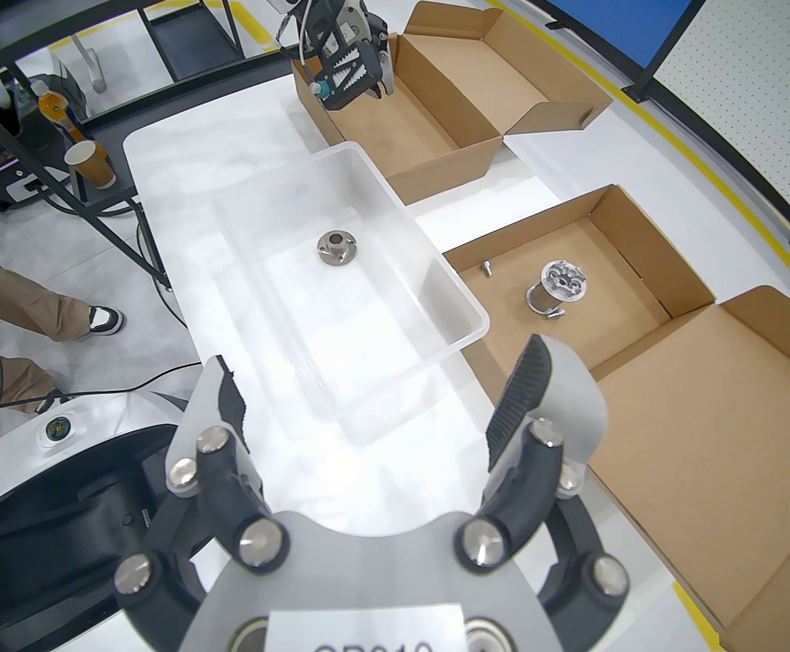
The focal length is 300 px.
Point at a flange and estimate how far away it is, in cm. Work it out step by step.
Position in the image: (337, 246)
Edges: (316, 248), (356, 248)
Size in the image = 356 − 316 = 40 px
Real size ≈ 5.4 cm
Distance from the camera = focal length × real size / size in the image = 300 × 5.4 / 40 = 40.5 cm
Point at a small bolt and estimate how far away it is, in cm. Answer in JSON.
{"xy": [487, 268], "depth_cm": 42.0}
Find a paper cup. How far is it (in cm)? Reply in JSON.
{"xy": [92, 164], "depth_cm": 62.0}
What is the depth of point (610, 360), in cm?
37.2
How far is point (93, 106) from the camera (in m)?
1.27
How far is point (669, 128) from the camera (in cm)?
149.9
